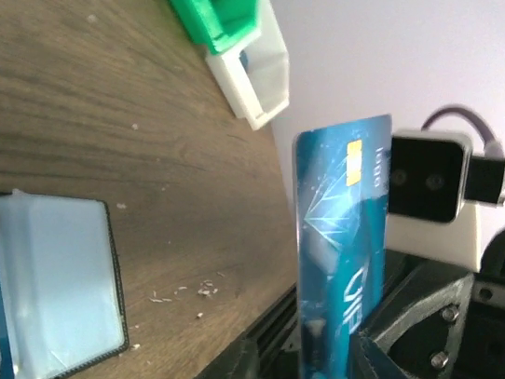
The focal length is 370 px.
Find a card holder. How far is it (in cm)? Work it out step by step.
Pixel: (61, 312)
Opposite edges: (63, 197), (63, 377)
Size in pixels = 377 - 197 = 180 px
Real size ≈ 10.1 cm
Depth = focal length * real size / size in pixels = 370 * 10.1 / 180 = 20.8 cm
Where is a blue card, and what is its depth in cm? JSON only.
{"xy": [341, 160], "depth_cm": 9.1}
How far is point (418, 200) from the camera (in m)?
0.18
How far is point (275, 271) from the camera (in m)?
0.58
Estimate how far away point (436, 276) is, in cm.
15.4
